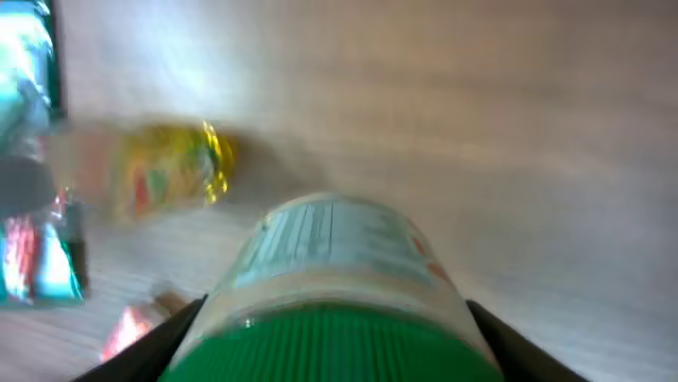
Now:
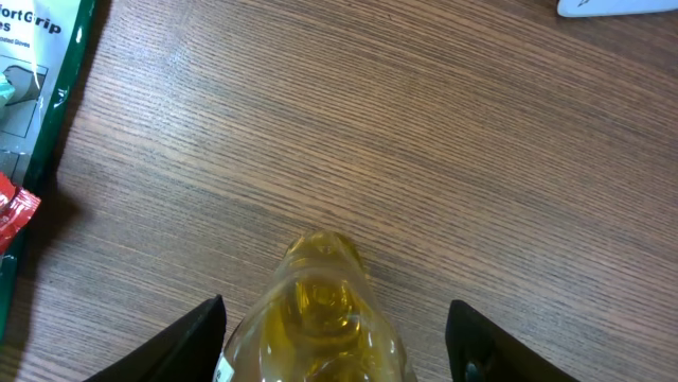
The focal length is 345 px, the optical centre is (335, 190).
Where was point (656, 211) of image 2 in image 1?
[481, 47]
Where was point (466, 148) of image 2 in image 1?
[312, 39]
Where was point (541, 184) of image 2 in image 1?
[378, 51]
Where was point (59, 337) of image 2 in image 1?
[98, 233]
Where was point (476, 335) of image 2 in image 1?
on the gripper
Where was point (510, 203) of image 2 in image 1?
[355, 73]
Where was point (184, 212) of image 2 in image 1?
hidden
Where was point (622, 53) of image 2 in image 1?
out of view
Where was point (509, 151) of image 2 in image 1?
[345, 31]
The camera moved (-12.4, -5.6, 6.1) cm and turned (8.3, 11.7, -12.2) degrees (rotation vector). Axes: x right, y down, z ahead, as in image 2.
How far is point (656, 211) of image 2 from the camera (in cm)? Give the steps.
In image 1: (481, 47)
Lens distortion: small
With the camera's turn undone = (481, 47) rotated by (-8.3, -11.7, 12.2) degrees = (418, 133)
Disparity in x = 418 - 656 = -238 px
Pixels from centre = 418 - 335 = 83 px
Depth = (focal length × move right - pixels from centre × move ahead) / disparity = (345 × (-12.4) - 83 × 6.1) / (-238) = (-4278 - 506.3) / (-238) = -4784.3 / (-238) = 20.1 cm
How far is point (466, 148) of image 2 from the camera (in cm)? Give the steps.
In image 1: (312, 39)
Lens distortion: small
With the camera's turn undone = (312, 39) rotated by (-8.3, -11.7, 12.2) degrees = (270, 83)
Disparity in x = 270 - 466 = -196 px
Pixels from centre = 270 - 335 = -65 px
Depth = (focal length × move right - pixels from centre × move ahead) / disparity = (345 × (-12.4) - (-65) × 6.1) / (-196) = (-4278 - (-396.5)) / (-196) = -3881.5 / (-196) = 19.8 cm
